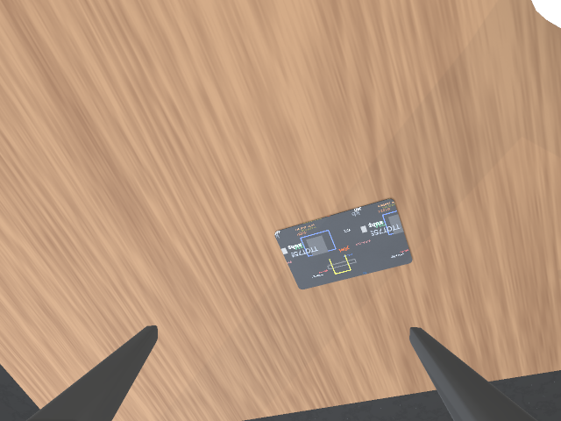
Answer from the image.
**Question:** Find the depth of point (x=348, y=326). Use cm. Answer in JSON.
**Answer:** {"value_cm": 35.1}

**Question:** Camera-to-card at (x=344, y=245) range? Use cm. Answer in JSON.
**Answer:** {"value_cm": 31.5}

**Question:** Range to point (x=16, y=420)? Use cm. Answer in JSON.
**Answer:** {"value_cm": 192.9}

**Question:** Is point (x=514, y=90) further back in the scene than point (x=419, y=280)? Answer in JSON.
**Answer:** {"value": false}

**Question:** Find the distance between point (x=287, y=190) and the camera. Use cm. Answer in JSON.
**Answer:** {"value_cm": 30.0}

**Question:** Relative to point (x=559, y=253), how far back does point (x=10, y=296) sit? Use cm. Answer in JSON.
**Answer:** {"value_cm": 7.5}

